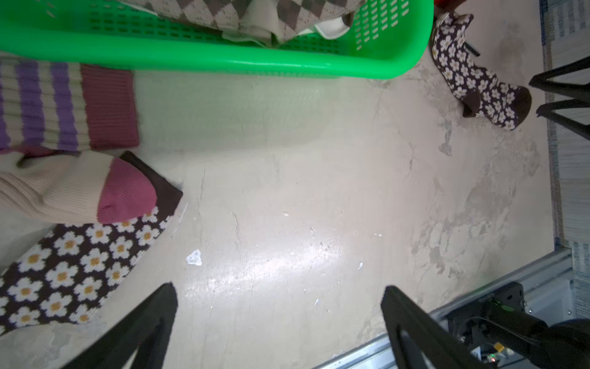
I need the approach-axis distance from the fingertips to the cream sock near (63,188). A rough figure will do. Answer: about 3 in
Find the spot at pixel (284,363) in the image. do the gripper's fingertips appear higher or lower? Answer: higher
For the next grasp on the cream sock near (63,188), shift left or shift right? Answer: left
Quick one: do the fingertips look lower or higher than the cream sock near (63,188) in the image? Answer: lower
